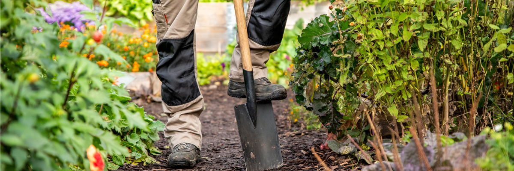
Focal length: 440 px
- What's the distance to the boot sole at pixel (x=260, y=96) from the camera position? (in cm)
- 210.9 centimetres
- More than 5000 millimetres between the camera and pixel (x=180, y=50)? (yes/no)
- no
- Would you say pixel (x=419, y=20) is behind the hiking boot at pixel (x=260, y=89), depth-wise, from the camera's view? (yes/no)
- no
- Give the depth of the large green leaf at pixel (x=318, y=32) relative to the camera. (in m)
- 1.928 metres
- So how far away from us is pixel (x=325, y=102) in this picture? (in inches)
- 77.5 inches
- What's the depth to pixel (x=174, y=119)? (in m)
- 2.269 metres
